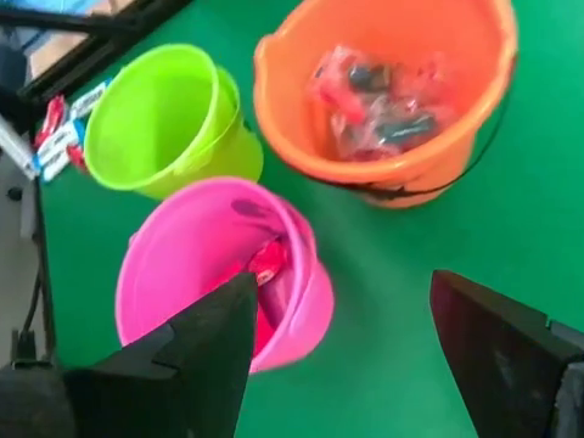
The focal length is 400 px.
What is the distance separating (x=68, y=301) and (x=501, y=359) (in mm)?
520

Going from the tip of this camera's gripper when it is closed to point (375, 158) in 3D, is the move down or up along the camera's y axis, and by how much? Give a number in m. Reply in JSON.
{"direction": "up", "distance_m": 0.063}

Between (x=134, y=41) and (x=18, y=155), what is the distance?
23.9cm

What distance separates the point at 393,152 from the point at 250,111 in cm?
23.9

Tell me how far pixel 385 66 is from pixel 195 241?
0.22m

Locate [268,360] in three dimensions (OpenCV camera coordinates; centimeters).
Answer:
(-1.5, 9.0, 25.1)

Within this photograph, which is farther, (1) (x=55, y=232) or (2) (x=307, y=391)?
(1) (x=55, y=232)

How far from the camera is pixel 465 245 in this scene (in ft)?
1.04

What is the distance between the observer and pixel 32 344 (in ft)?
1.49

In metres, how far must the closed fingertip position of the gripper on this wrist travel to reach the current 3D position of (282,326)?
0.13

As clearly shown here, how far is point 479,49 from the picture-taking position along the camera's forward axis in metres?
0.25

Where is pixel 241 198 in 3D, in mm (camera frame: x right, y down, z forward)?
(-38, -15, 305)

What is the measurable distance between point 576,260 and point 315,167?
209mm

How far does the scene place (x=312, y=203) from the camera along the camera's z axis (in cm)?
39.0

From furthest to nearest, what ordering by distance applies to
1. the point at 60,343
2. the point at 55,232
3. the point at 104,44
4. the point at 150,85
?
the point at 104,44 > the point at 55,232 > the point at 60,343 > the point at 150,85

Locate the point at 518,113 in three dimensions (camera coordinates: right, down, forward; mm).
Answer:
(198, -92, 334)

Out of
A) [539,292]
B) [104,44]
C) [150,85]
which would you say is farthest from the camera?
[104,44]

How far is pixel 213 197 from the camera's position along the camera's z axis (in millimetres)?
309

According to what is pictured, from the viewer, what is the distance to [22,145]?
611mm

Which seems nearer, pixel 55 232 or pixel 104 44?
pixel 55 232

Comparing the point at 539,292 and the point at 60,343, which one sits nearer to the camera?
the point at 539,292

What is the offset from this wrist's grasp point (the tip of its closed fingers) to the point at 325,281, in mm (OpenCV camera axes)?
(12, 33, 222)

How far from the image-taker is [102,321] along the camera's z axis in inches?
17.82

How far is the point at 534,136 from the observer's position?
12.67 inches

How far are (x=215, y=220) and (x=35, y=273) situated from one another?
13.39 inches

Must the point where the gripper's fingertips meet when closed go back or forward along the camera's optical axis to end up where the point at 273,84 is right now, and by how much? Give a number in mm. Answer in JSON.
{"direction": "forward", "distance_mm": 179}

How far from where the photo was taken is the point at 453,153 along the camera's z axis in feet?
0.77
